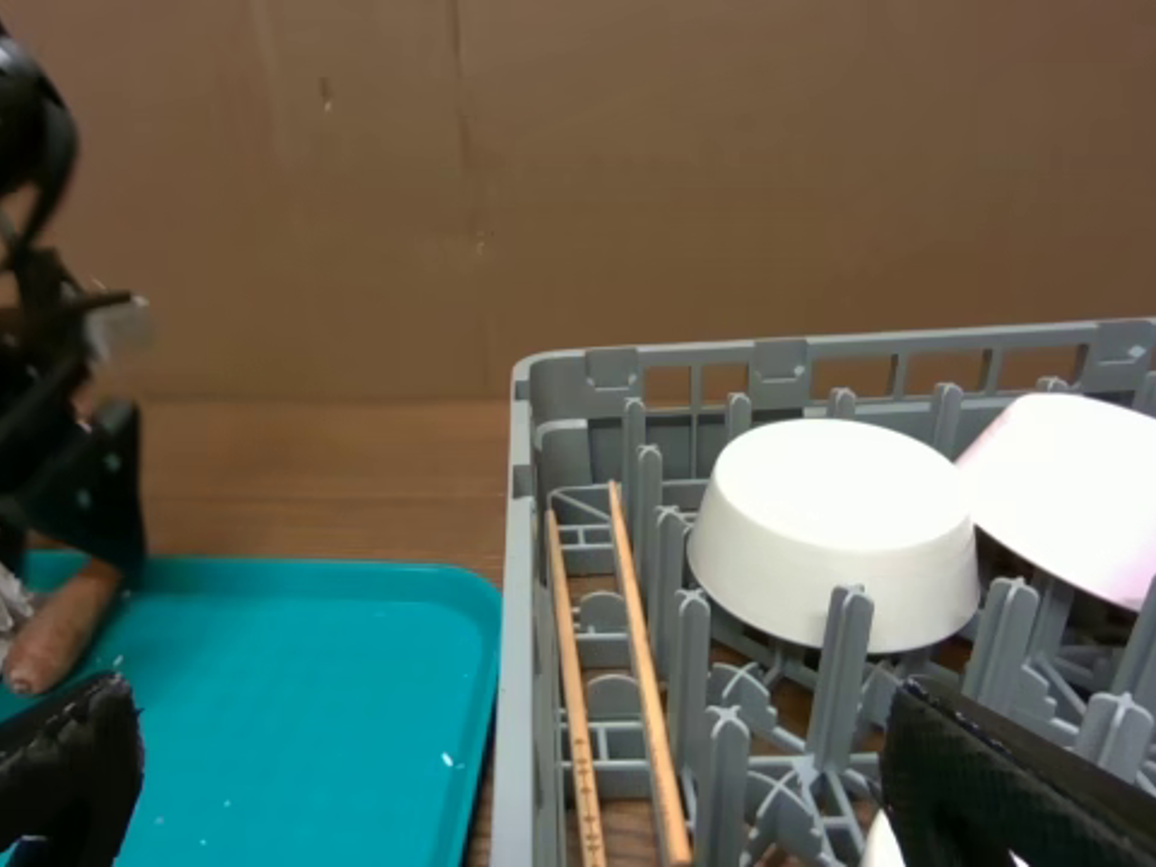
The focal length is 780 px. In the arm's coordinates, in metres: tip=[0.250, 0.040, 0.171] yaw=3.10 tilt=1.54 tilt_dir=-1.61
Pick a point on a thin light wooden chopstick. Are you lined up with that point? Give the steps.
Thin light wooden chopstick: at (668, 795)
Spot straight below the gripper: below the picture
Offset right in the picture ≈ 0.042 m
Offset up in the picture ≈ 0.105 m
Picture right, in the arm's axes = (cos(yaw), sin(yaw)) = (cos(3.10), sin(3.10)) = (-0.999, 0.042)
Picture up, in the arm's axes = (-sin(yaw), cos(yaw)) = (-0.042, -0.999)
Move = offset right × picture right + offset up × picture up = 0.042 × (-0.999, 0.042) + 0.105 × (-0.042, -0.999) = (-0.046, -0.103) m
Target = tip + move = (0.250, 0.040) + (-0.046, -0.103) = (0.204, -0.063) m
Length of the move = √((-0.046)² + (-0.103)²) = 0.113 m
Lined up (within 0.02 m)? 0.113 ≥ 0.02, so no
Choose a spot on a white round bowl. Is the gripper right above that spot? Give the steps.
White round bowl: at (1111, 497)
Spot straight below the gripper: below the picture
Offset right in the picture ≈ 0.213 m
Offset up in the picture ≈ 0.173 m
Picture right, in the arm's axes = (cos(yaw), sin(yaw)) = (cos(3.10), sin(3.10)) = (-0.999, 0.042)
Picture up, in the arm's axes = (-sin(yaw), cos(yaw)) = (-0.042, -0.999)
Move = offset right × picture right + offset up × picture up = 0.213 × (-0.999, 0.042) + 0.173 × (-0.042, -0.999) = (-0.220, -0.164) m
Target = tip + move = (0.250, 0.040) + (-0.220, -0.164) = (0.030, -0.124) m
Length of the move = √((-0.220)² + (-0.164)²) = 0.274 m
Lined up (within 0.02 m)? 0.274 ≥ 0.02, so no
